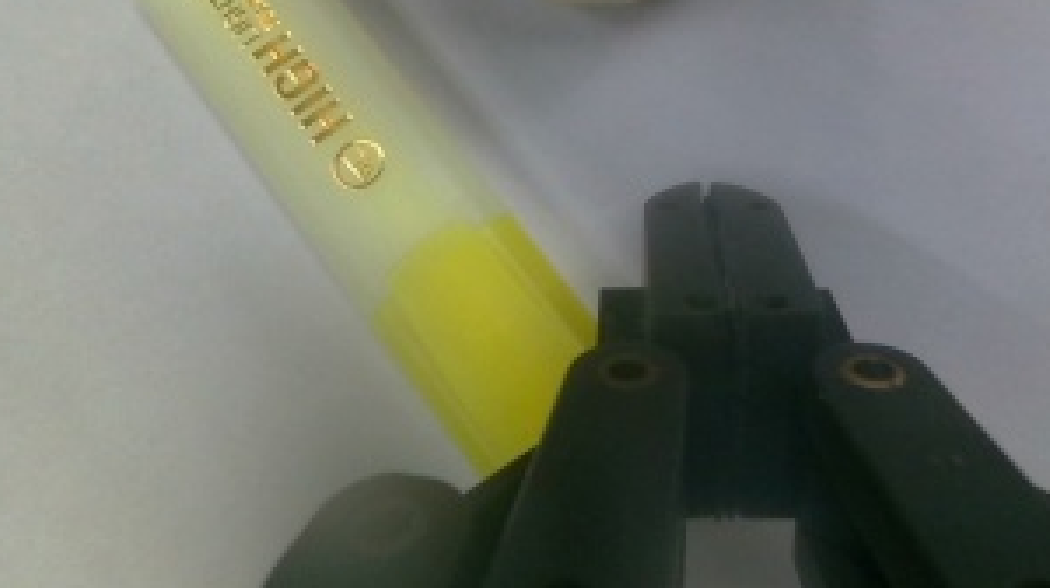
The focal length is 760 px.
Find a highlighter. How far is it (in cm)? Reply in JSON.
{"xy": [467, 302], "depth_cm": 10.4}
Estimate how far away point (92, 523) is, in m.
0.106
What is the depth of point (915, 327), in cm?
11.1
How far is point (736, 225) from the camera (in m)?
0.089
